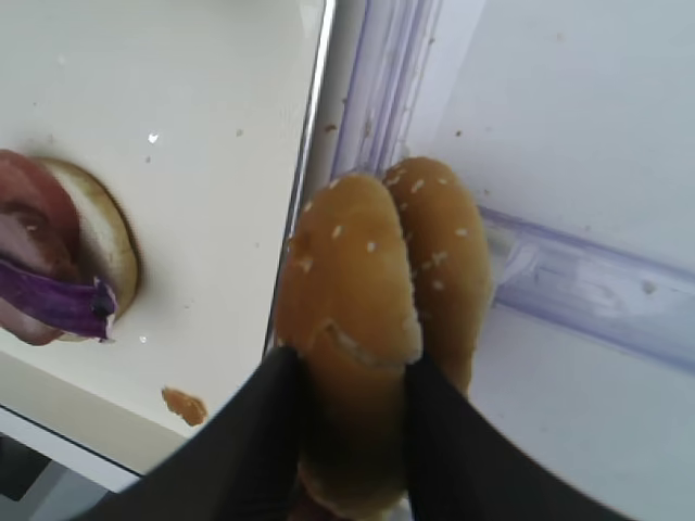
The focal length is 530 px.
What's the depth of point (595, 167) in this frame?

About 0.174 meters

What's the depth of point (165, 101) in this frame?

About 0.218 meters

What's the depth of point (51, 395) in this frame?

About 0.290 meters

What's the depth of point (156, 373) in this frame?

About 0.270 meters

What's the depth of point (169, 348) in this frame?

About 0.261 meters

